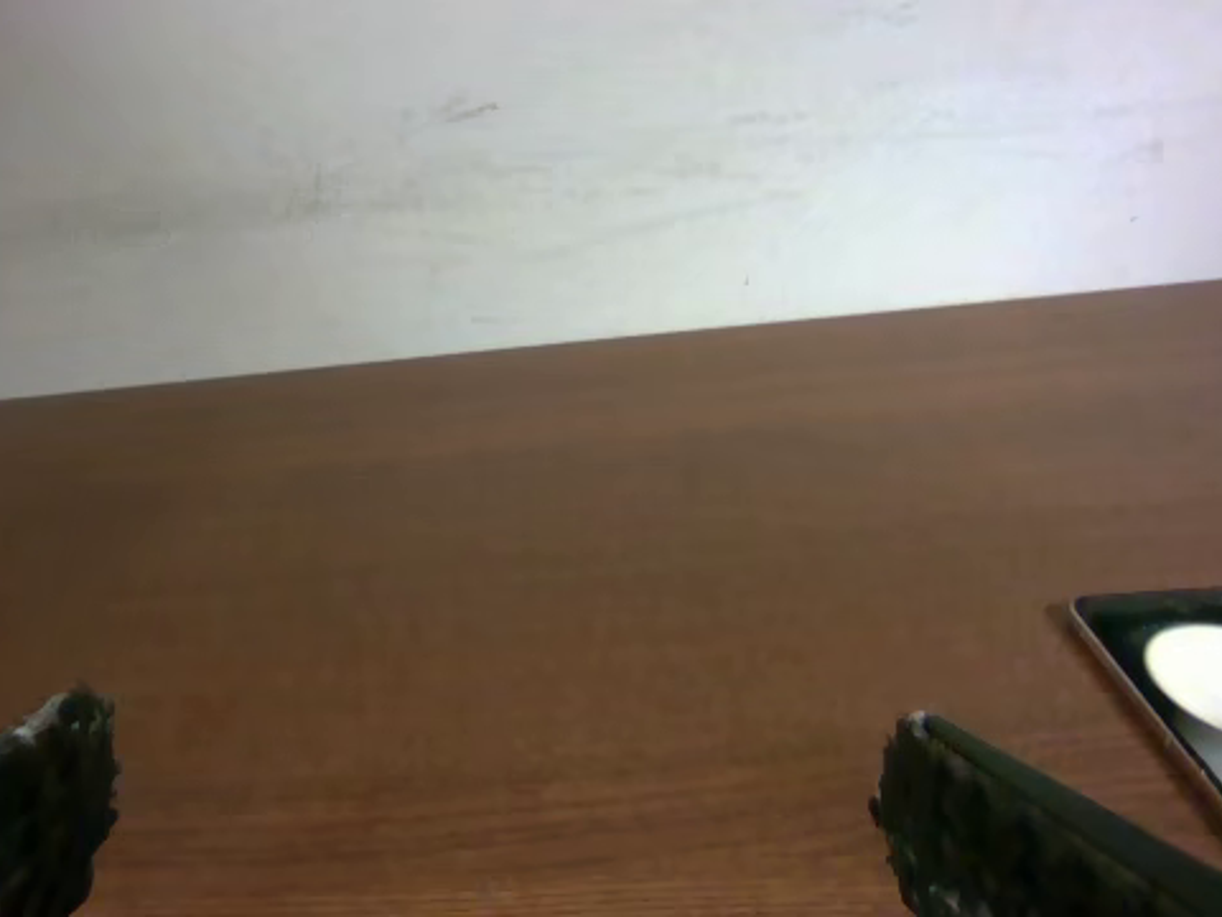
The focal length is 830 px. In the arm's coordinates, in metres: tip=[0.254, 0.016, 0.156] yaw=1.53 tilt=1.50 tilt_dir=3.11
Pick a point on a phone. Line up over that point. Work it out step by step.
Phone: at (1210, 653)
Going straight down, the gripper lands: below the picture
Gap right in the picture ≈ 0.235 m
Gap up in the picture ≈ 0.156 m
Picture right, in the arm's axes = (cos(yaw), sin(yaw)) = (cos(1.53), sin(1.53)) = (0.041, 0.999)
Picture up, in the arm's axes = (-sin(yaw), cos(yaw)) = (-0.999, 0.041)
Move = gap right · picture right + gap up · picture up = 0.235 · (0.041, 0.999) + 0.156 · (-0.999, 0.041) = (-0.146, 0.241) m
Goal = tip + move = (0.254, 0.016) + (-0.146, 0.241) = (0.108, 0.257) m
Distance to move = √((-0.146)² + 0.241²) = 0.282 m
Lined up before the move (within 0.02 m)? 0.282 ≥ 0.02, so no
